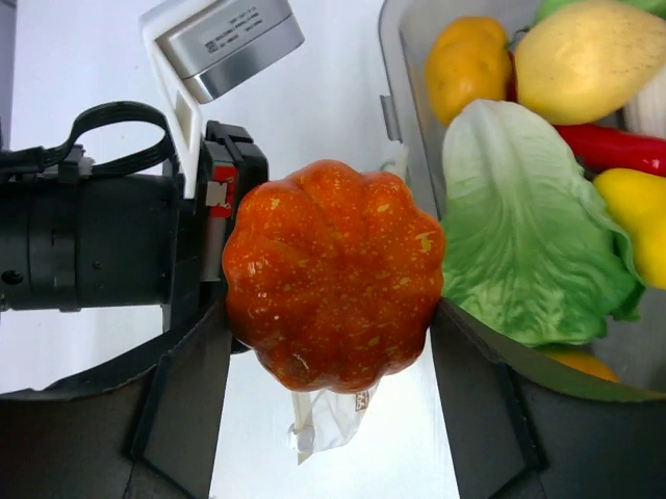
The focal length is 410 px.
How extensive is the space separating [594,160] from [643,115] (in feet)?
0.14

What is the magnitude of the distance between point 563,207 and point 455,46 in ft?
0.48

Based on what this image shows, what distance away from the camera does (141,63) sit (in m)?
0.52

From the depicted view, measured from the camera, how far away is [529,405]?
7.2 centimetres

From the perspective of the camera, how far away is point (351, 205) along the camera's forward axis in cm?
12.6

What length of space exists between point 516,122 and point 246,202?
21.4 centimetres

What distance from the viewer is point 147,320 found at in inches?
19.56

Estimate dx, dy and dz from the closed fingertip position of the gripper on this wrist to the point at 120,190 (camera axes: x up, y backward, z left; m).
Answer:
(0.043, -0.004, 0.081)

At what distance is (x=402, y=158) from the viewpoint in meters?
0.29

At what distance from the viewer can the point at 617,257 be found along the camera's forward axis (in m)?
0.24

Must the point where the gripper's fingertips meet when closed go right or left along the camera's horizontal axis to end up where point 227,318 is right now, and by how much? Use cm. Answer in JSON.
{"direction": "left", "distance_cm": 3.4}

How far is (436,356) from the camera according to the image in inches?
5.45

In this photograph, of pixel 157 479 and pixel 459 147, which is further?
pixel 459 147

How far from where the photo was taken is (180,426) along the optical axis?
9.4cm

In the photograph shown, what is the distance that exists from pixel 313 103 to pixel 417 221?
32.4 centimetres

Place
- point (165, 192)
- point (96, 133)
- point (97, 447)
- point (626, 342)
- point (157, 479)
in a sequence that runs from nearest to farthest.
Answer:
point (97, 447) < point (157, 479) < point (165, 192) < point (626, 342) < point (96, 133)

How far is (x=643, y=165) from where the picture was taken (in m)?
0.26

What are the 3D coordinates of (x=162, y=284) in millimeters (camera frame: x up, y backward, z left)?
(-12, -162, 70)

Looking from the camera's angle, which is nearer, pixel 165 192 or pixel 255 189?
pixel 255 189

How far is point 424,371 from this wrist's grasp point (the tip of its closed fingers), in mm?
248

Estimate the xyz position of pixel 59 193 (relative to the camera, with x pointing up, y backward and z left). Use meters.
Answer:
(0.022, -0.144, 0.099)

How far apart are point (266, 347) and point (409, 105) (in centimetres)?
22.6

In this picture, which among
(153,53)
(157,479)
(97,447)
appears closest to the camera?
(97,447)

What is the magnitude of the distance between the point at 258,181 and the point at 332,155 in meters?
0.26

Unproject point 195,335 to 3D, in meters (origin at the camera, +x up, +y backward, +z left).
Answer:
(-0.021, -0.105, 0.037)

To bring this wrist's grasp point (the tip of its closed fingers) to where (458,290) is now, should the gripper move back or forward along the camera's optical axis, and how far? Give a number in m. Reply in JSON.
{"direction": "forward", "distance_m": 0.112}

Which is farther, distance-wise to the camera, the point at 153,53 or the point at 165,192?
the point at 165,192
